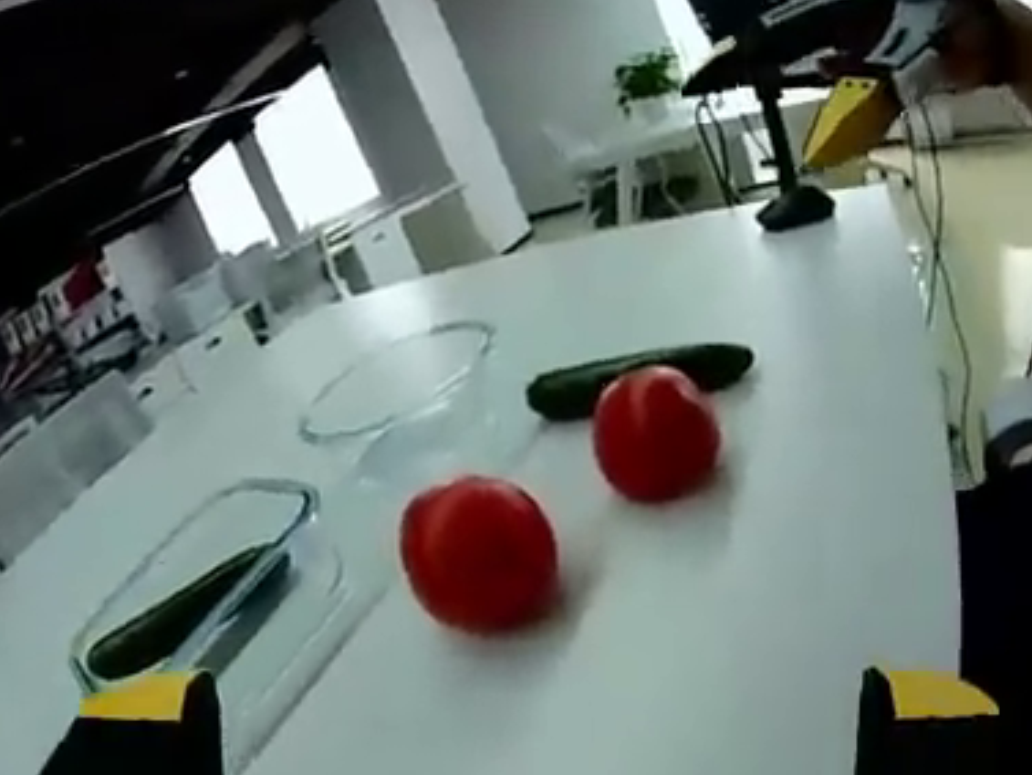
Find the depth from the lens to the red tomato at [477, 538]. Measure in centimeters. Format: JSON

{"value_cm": 23.9}

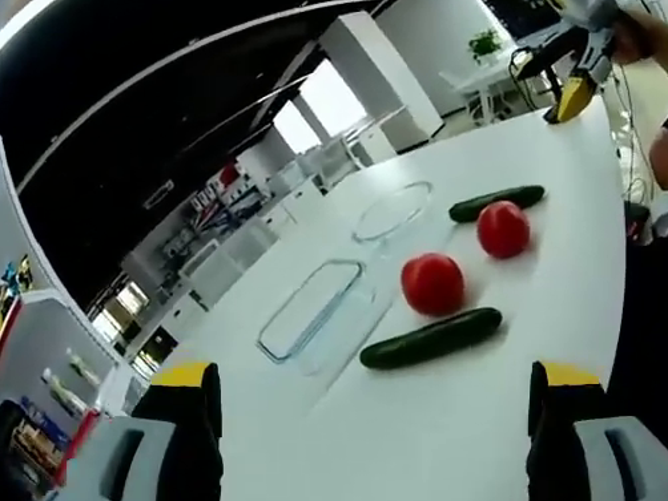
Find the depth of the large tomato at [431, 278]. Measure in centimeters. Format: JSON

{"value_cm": 29.2}

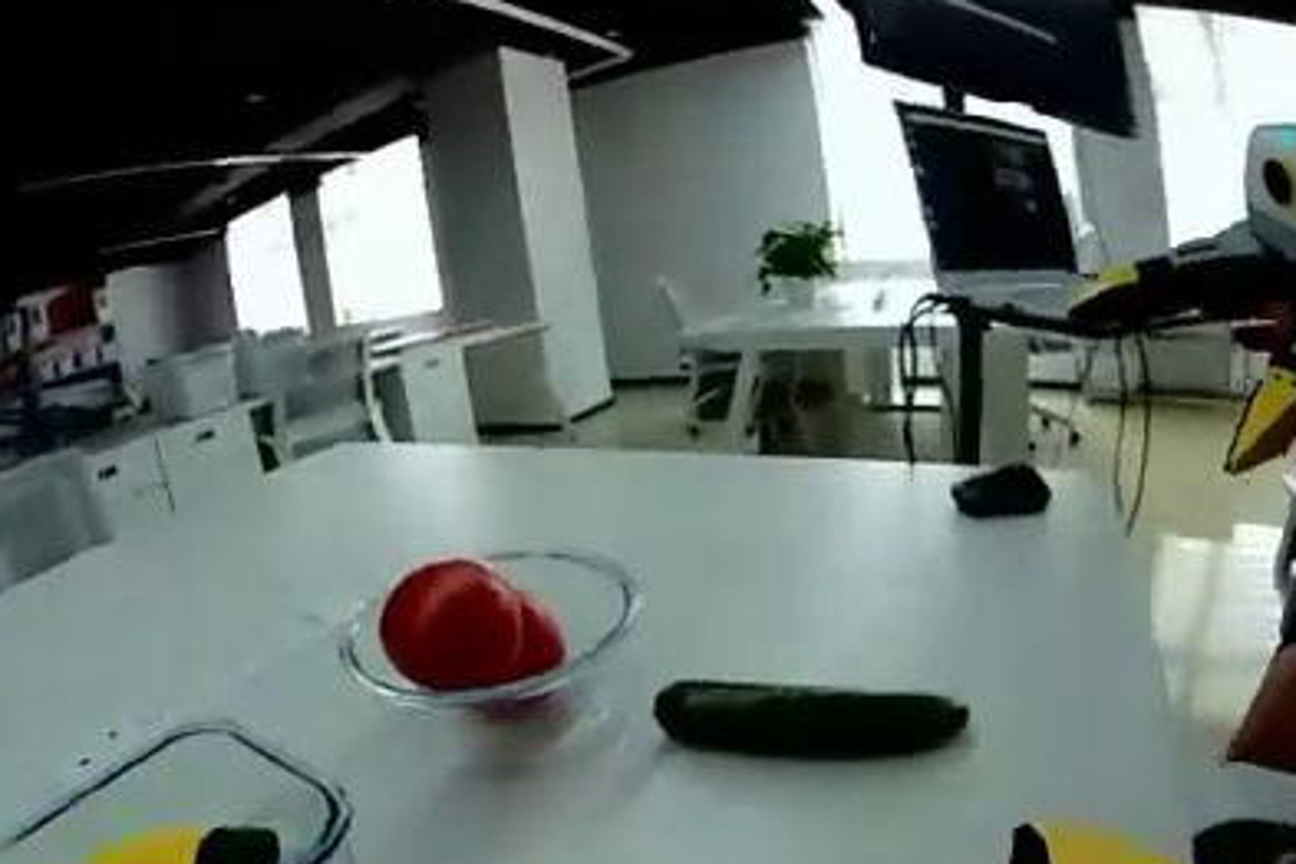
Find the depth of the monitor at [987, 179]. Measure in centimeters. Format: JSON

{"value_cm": 74.1}

